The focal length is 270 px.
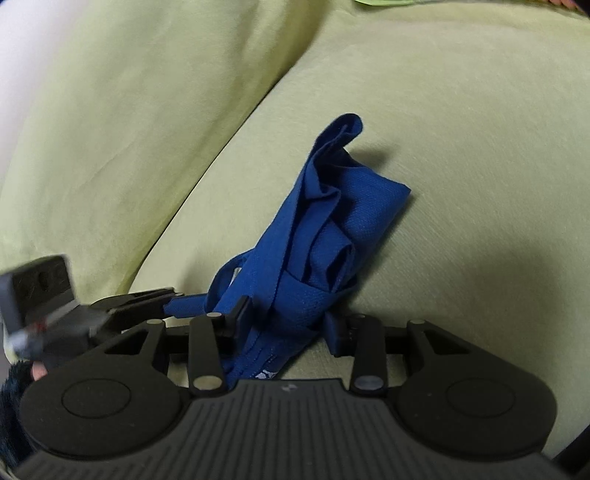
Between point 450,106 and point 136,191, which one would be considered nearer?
point 450,106

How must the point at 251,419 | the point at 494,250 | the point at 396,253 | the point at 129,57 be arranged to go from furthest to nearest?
the point at 129,57
the point at 396,253
the point at 494,250
the point at 251,419

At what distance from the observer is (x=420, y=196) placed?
0.527 ft

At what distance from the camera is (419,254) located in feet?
0.476

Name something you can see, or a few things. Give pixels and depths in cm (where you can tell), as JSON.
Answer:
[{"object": "sofa backrest", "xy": [129, 129], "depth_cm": 39.6}, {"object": "bunched bag", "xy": [331, 229]}]

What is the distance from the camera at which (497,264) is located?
11.0 centimetres

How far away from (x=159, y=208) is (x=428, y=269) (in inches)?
19.62

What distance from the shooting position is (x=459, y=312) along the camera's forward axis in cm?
11.6

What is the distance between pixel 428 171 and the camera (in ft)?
0.539

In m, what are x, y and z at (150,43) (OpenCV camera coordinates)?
(-0.223, -0.313, 0.326)

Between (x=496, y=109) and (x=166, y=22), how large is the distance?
46.7 centimetres

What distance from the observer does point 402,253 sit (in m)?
0.154

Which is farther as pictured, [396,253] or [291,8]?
[291,8]

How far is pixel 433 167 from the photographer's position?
0.532 feet

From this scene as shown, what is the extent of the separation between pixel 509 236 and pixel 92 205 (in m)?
0.609

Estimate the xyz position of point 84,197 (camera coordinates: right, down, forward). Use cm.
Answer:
(-39.7, -7.3, 42.9)

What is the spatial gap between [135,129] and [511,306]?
529 millimetres

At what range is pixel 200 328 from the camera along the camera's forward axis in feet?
0.270
